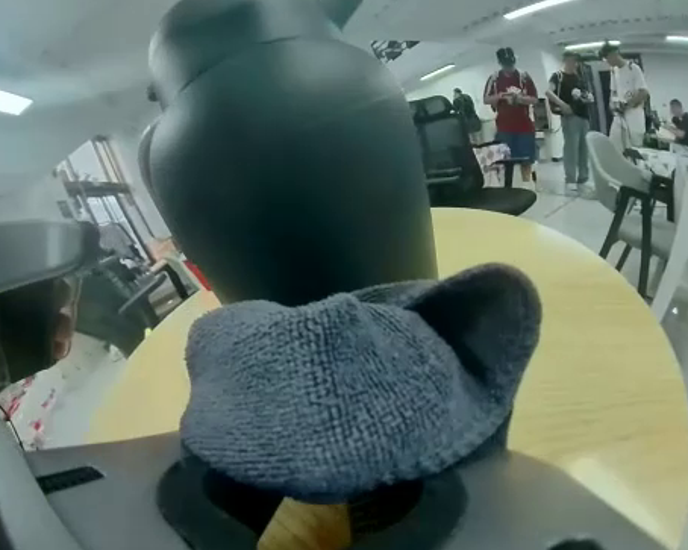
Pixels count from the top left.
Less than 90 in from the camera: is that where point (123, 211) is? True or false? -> False
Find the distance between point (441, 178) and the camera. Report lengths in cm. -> ~105.0 cm
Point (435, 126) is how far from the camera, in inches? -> ~54.9 in
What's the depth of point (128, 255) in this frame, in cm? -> ~368.2 cm
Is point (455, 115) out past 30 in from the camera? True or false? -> True
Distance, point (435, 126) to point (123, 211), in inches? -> ~293.4 in
